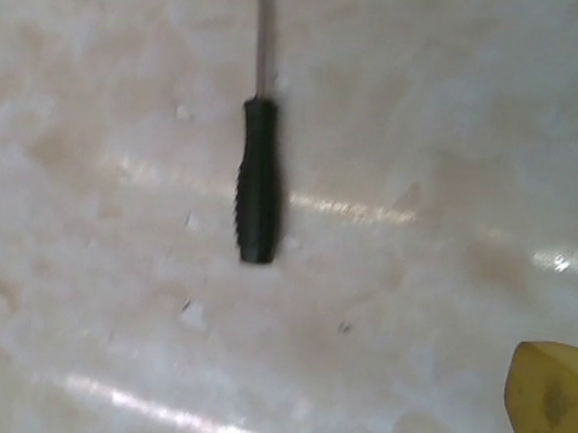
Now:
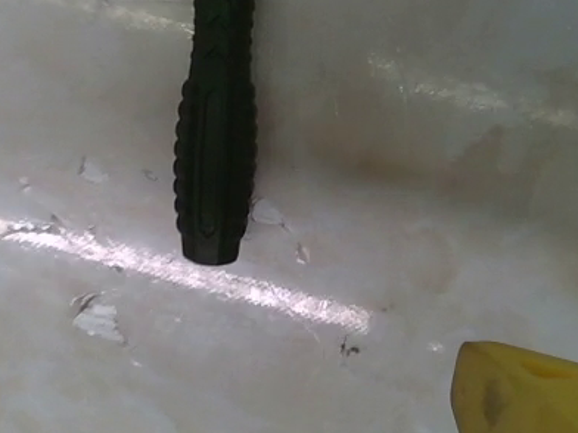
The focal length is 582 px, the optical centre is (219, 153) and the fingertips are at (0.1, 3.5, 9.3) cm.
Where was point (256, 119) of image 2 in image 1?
[280, 186]
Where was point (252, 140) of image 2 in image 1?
[278, 196]
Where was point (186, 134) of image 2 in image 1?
[241, 193]
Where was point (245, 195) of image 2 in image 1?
[274, 223]
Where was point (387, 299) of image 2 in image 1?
[364, 293]
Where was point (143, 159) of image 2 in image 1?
[221, 214]
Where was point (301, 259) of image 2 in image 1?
[312, 269]
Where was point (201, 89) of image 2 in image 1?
[247, 168]
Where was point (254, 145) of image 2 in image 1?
[279, 199]
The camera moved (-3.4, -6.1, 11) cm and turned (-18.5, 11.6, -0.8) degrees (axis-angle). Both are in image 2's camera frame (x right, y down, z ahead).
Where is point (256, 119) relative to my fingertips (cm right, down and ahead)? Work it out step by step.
Same point in image 1: (280, 186)
Lens distortion: small
Without the rotation = (280, 186) rotated by (18.5, -11.6, 0.8) degrees = (162, -6)
Shift in y = -6 - 119 = -125 px
Pixels from centre = -6 - 153 = -159 px
Depth = (focal length × move down - pixels from centre × move ahead) / shift = (582 × (-6.1) - (-159) × 11) / (-125) = (-3550.2 - (-1749)) / (-125) = -1801.2 / (-125) = 14.4 cm
Right of the camera = (x - centre x) × depth / focal length = (256 - 219) × 14.4 / 582 = 0.9 cm
Down from the camera = (y - centre y) × depth / focal length = (119 - 153) × 14.4 / 582 = -0.8 cm
Offset = (right, down, depth) - fingertips = (0.9, -0.8, 14.4) - (0.1, 3.5, 9.3) = (0.8, -4.3, 5.1) cm
Between the fingers? no
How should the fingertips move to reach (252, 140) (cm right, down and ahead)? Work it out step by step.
Same point in image 1: (278, 196)
Lens distortion: small
Without the rotation = (278, 196) rotated by (18.5, -11.6, 0.8) degrees = (159, 4)
Shift in y = 4 - 140 = -136 px
Pixels from centre = 4 - 153 = -149 px
Depth = (focal length × move down - pixels from centre × move ahead) / shift = (582 × (-6.1) - (-149) × 11) / (-136) = (-3550.2 - (-1639)) / (-136) = -1911.2 / (-136) = 14.1 cm
Right of the camera = (x - centre x) × depth / focal length = (252 - 219) × 14.1 / 582 = 0.8 cm
Down from the camera = (y - centre y) × depth / focal length = (140 - 153) × 14.1 / 582 = -0.3 cm
Offset = (right, down, depth) - fingertips = (0.8, -0.3, 14.1) - (0.1, 3.5, 9.3) = (0.7, -3.8, 4.8) cm
Between the fingers? no
